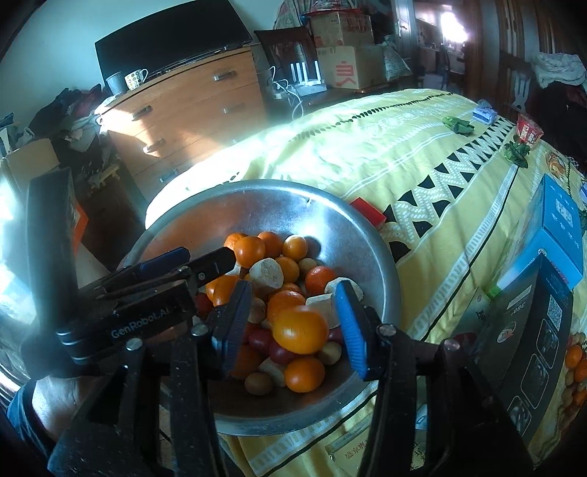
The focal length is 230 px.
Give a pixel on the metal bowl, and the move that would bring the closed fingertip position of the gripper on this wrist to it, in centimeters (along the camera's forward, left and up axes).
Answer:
(367, 235), offset (10.2, -8.2, 3.5)

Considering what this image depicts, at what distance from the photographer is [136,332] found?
0.082 m

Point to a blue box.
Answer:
(558, 235)

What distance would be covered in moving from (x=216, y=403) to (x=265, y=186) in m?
0.251

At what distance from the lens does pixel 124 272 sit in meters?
0.153

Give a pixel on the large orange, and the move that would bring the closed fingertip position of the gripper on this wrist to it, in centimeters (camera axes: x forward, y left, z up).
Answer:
(300, 330), offset (1.0, -0.6, -2.7)

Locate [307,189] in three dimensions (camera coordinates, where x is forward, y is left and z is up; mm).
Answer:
(282, -23, 56)

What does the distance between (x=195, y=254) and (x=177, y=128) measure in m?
0.903

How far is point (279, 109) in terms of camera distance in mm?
1160

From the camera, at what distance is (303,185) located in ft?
0.942

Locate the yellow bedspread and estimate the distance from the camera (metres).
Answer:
(422, 154), 0.424 metres

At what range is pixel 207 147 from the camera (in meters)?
1.027

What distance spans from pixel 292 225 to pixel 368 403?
23.1 centimetres

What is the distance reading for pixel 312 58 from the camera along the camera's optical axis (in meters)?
1.271

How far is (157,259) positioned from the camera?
18.2 cm

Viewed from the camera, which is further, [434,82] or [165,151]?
[434,82]

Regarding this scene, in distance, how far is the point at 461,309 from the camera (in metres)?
0.206

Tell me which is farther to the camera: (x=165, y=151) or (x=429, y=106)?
(x=165, y=151)

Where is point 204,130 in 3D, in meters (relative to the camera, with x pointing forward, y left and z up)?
(0.970, 0.418, 0.505)

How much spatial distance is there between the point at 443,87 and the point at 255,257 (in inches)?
181.15

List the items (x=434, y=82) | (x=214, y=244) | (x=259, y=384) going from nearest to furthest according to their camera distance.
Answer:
(x=259, y=384)
(x=214, y=244)
(x=434, y=82)
